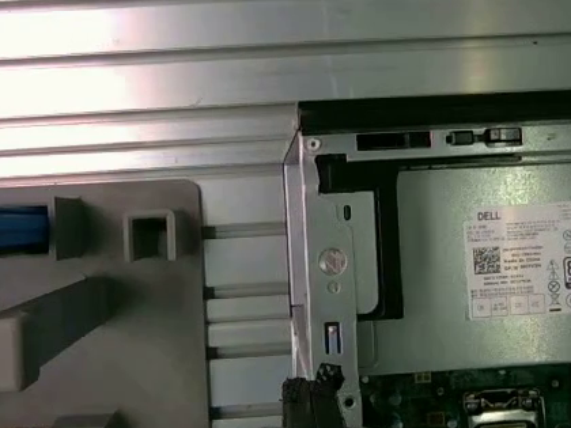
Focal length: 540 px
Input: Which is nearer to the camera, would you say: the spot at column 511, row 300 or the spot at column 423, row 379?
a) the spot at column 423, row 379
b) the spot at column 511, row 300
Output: b)
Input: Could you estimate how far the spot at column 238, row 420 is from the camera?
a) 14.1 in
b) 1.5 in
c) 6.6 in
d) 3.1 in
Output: a)
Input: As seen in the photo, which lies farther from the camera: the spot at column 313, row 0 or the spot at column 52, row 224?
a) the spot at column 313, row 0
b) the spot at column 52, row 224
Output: a)
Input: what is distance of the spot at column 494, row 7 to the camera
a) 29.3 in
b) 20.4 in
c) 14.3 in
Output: c)
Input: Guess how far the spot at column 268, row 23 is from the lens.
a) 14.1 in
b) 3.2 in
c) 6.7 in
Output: a)
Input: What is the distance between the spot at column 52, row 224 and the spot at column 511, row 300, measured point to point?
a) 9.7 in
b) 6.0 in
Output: a)
